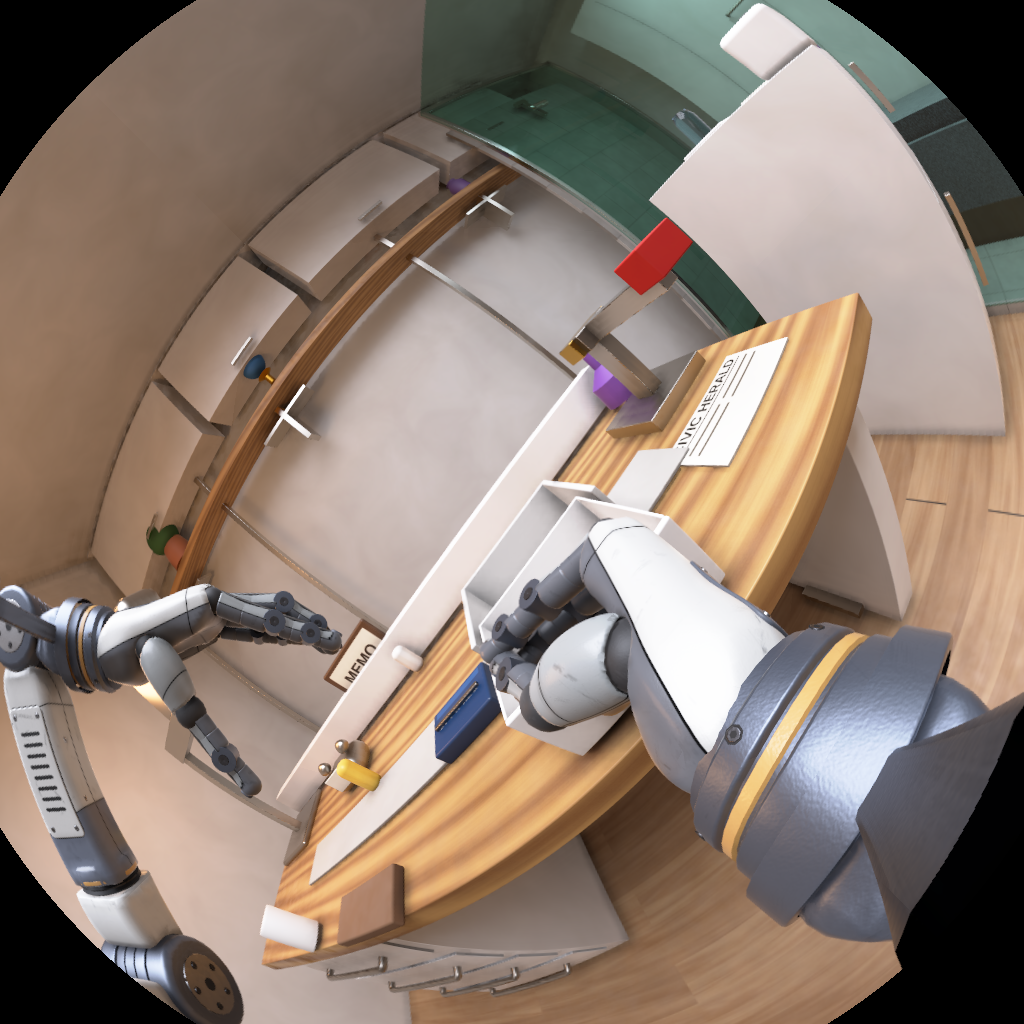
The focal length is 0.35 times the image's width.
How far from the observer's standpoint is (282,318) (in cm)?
135.4

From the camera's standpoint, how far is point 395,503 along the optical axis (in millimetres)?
1873

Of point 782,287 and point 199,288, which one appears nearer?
point 782,287

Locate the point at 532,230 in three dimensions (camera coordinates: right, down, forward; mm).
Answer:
(130, -1786, 1816)

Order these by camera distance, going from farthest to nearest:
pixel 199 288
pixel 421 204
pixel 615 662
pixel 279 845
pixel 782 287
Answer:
pixel 421 204 → pixel 199 288 → pixel 279 845 → pixel 782 287 → pixel 615 662

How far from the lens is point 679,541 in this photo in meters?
0.219

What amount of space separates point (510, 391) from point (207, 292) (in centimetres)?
186.5

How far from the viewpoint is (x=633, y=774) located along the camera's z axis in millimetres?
215

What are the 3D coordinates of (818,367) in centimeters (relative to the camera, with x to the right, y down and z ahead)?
(30.8, -14.5, 25.2)

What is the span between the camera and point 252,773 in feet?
0.452

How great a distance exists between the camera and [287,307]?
4.352 ft

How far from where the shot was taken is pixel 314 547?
71.21 inches

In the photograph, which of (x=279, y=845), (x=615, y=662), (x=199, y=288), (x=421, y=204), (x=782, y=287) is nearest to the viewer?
(x=615, y=662)

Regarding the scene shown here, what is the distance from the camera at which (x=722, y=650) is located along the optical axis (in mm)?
64

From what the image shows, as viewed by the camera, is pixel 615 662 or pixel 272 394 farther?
pixel 272 394

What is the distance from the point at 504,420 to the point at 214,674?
7.905ft

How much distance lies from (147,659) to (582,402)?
2.710ft

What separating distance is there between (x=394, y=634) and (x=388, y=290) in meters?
1.863

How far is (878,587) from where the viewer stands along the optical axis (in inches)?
18.68

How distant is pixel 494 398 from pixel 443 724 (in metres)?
1.745

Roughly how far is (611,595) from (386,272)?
78.21 inches

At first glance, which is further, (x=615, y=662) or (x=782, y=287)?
(x=782, y=287)

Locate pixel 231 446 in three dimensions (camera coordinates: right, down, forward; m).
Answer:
(-1.626, -0.380, 1.640)
